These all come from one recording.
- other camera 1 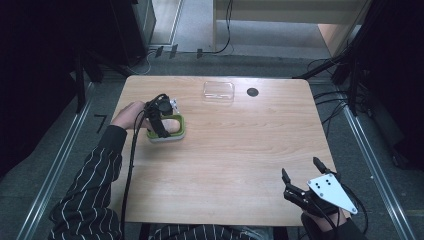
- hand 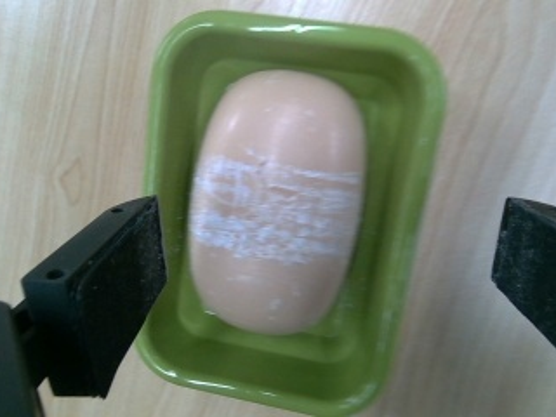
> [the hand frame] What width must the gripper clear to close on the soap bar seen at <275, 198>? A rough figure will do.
The real width of the soap bar seen at <275, 198> is roughly 6 centimetres.
